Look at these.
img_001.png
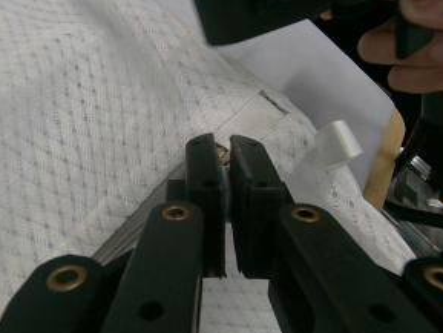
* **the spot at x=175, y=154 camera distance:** 150 mm
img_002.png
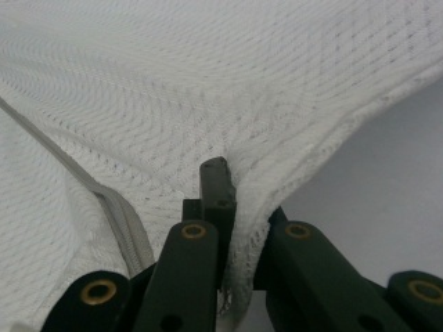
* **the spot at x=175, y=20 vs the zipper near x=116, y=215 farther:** The spot at x=175, y=20
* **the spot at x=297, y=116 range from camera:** 118 mm
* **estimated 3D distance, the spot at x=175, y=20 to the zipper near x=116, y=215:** 140 mm
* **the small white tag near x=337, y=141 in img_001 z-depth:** 157 mm
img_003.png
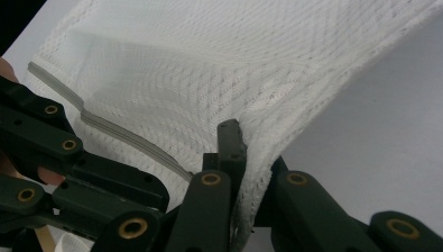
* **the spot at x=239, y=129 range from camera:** 98 mm
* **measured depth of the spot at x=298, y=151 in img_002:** 94 mm
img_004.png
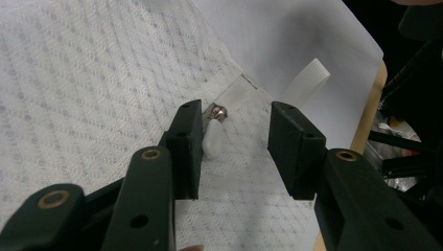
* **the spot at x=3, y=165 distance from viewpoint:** 79 mm
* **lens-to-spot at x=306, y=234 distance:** 130 mm
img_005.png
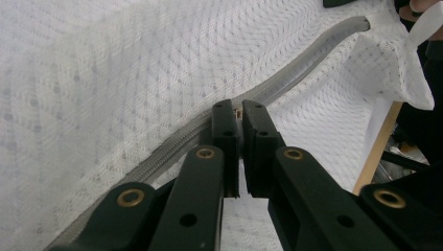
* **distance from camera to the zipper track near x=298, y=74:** 168 mm
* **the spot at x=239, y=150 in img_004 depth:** 123 mm
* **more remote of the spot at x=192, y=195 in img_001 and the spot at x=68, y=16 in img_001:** The spot at x=68, y=16 in img_001
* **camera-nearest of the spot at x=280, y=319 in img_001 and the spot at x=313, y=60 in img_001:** The spot at x=280, y=319 in img_001
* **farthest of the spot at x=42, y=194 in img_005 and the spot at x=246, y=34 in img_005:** The spot at x=246, y=34 in img_005
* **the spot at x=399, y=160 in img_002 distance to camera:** 123 mm
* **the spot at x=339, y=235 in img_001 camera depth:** 70 mm
